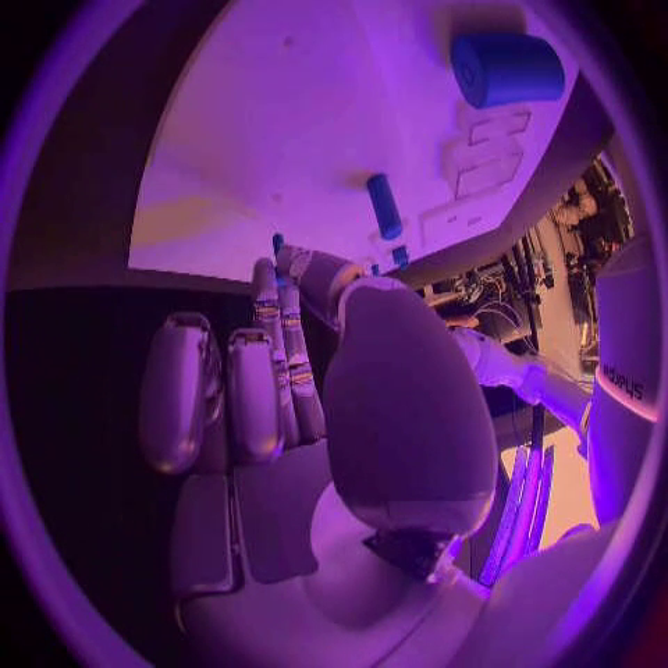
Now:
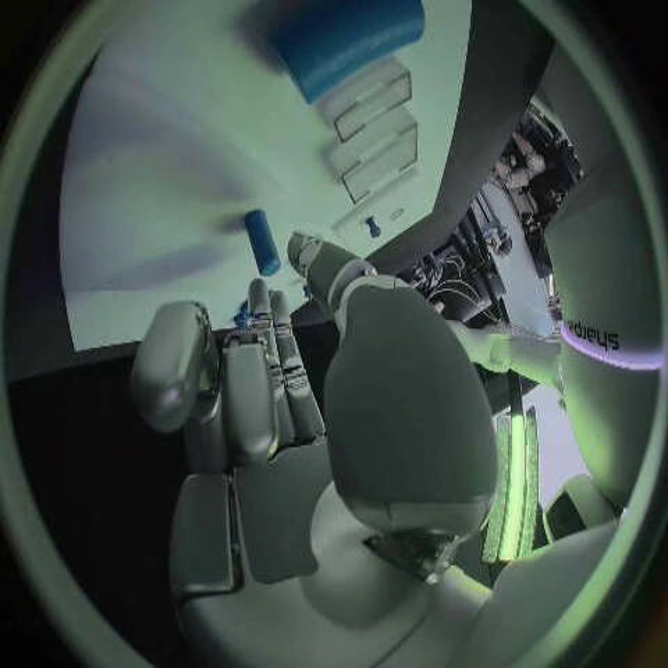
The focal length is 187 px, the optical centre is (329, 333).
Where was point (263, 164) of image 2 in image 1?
[400, 135]
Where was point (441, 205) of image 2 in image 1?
[507, 224]
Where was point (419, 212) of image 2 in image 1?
[489, 224]
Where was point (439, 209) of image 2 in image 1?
[504, 227]
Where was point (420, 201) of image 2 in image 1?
[495, 214]
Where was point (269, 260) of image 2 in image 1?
[393, 225]
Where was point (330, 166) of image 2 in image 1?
[447, 160]
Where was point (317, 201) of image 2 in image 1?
[422, 186]
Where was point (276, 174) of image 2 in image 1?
[404, 148]
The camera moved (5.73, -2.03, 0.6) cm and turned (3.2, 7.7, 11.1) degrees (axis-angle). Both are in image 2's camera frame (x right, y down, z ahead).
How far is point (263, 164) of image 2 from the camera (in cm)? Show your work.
Match in image 1: (400, 135)
Lens distortion: too large to triangulate
Depth ≈ 10.1 cm
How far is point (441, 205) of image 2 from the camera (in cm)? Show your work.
Match in image 1: (507, 224)
Lens distortion: too large to triangulate
Depth ≈ 29.3 cm
